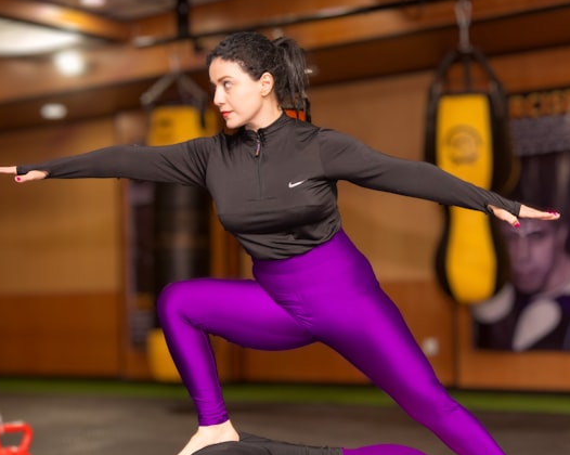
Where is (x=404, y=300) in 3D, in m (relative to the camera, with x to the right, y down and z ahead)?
(0.91, 0.56, 8.16)

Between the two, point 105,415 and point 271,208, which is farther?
point 105,415

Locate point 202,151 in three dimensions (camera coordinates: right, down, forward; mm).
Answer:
(-233, -215, 3031)

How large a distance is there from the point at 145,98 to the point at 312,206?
3.62m

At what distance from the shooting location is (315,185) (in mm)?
2902

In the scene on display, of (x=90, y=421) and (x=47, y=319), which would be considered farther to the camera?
(x=47, y=319)

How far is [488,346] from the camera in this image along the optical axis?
25.0ft

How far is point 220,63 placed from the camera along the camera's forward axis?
288 centimetres

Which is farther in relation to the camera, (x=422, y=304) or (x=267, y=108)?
(x=422, y=304)

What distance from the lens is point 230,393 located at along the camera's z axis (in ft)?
27.1

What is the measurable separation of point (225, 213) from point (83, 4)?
5.32 m

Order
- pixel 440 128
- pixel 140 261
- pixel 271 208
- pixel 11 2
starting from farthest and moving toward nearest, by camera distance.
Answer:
pixel 140 261 > pixel 11 2 > pixel 440 128 > pixel 271 208

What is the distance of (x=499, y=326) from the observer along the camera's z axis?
24.8ft

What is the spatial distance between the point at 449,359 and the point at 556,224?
50.6 inches

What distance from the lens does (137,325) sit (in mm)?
9201

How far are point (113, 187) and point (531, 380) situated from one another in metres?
4.36

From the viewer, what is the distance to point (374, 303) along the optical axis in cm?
293

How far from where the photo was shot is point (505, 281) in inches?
243

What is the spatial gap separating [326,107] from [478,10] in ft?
7.32

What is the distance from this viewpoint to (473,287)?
6125 mm

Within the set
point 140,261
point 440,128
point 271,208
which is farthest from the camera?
point 140,261

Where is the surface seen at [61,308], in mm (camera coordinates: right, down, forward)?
(-2112, 762, 10241)

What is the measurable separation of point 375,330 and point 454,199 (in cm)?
43
